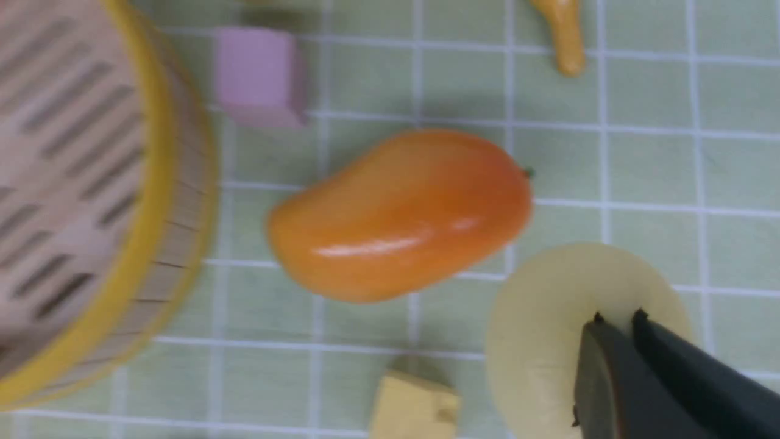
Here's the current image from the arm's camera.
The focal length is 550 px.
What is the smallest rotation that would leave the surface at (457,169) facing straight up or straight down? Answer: 13°
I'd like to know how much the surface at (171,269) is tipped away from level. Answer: 89°
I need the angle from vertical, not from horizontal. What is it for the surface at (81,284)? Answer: 85°
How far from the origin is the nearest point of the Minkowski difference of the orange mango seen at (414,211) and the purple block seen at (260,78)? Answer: 4.0 centimetres
